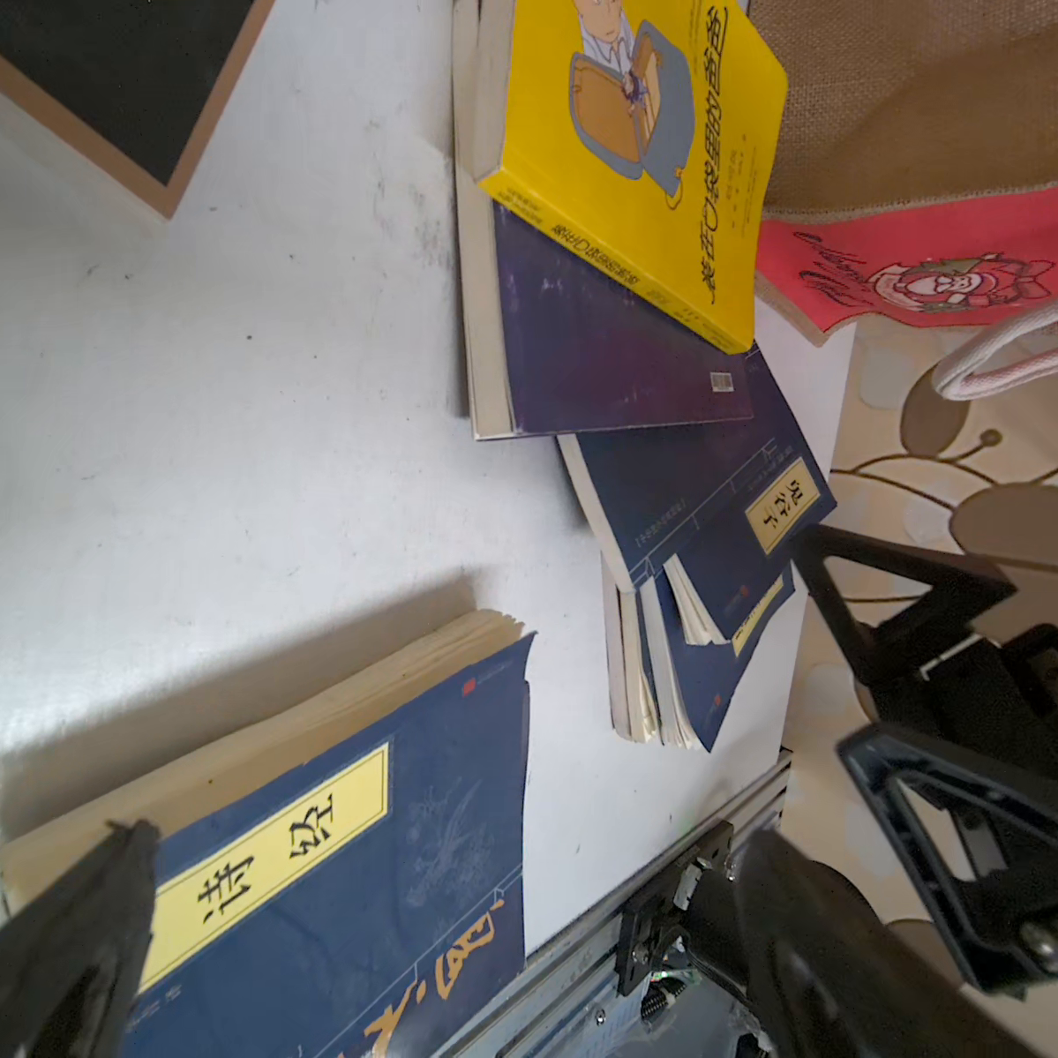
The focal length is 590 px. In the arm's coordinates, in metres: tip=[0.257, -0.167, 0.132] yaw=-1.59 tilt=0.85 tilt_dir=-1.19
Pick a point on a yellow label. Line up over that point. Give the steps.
Yellow label: at (274, 861)
Going straight down, the gripper lands at: (162, 660)
Error right in the picture ≈ 0.018 m
Error up in the picture ≈ -0.058 m
Picture right, in the arm's axes = (cos(yaw), sin(yaw)) = (cos(-1.59), sin(-1.59)) = (-0.019, -1.000)
Picture up, in the arm's axes = (-sin(yaw), cos(yaw)) = (1.000, -0.019)
Move = error right · picture right + error up · picture up = 0.018 · (-0.019, -1.000) + (-0.058) · (1.000, -0.019) = (-0.058, -0.017) m
New position = tip + move = (0.257, -0.167) + (-0.058, -0.017) = (0.199, -0.184) m
Distance to move = √((-0.058)² + (-0.017)²) = 0.060 m
Lined up already (within 0.02 m)? 0.060 ≥ 0.02, so no
